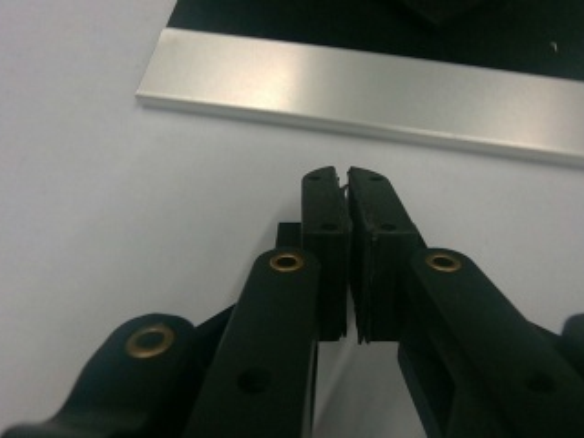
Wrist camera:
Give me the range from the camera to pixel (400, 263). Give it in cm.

8

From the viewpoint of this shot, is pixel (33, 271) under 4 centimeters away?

no

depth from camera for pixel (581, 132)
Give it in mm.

122

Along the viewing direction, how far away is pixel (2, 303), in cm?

11

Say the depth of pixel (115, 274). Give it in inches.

4

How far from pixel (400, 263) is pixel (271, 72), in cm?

9

